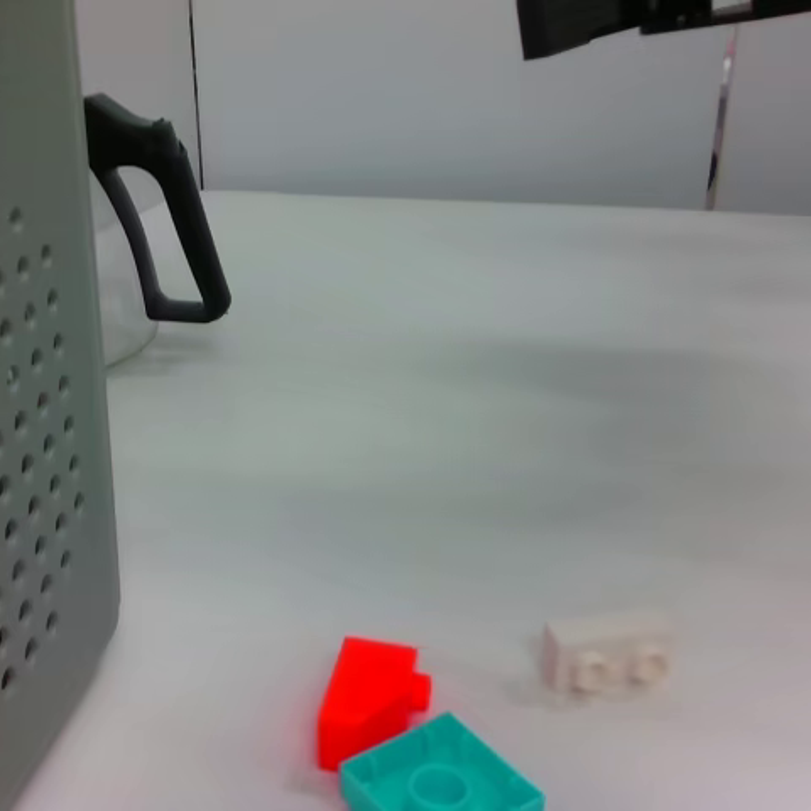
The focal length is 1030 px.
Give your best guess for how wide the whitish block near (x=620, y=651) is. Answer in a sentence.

The true width of the whitish block near (x=620, y=651) is 0.7 in.

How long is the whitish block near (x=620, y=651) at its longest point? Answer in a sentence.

End to end, the whitish block near (x=620, y=651) spans about 1.3 in.

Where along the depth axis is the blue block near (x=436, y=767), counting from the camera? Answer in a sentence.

Measured from the camera, the blue block near (x=436, y=767) is 9.0 in away.

